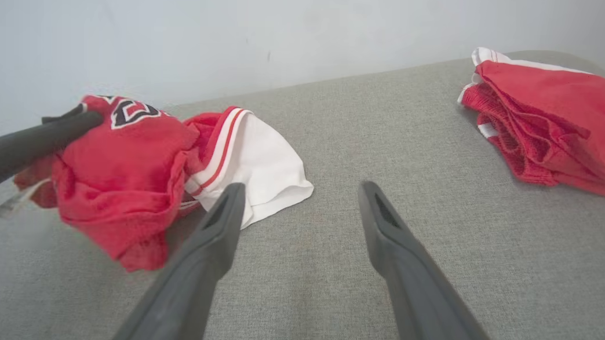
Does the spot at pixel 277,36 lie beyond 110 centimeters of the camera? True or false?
false

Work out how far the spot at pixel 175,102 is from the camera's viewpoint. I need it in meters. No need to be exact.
The depth is 0.64 meters.

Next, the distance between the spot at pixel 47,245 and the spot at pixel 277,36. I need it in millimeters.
Straight line: 466 millimeters.

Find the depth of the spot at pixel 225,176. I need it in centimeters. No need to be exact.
I'd estimate 24 centimeters.

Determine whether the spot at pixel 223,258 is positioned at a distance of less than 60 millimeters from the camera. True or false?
false

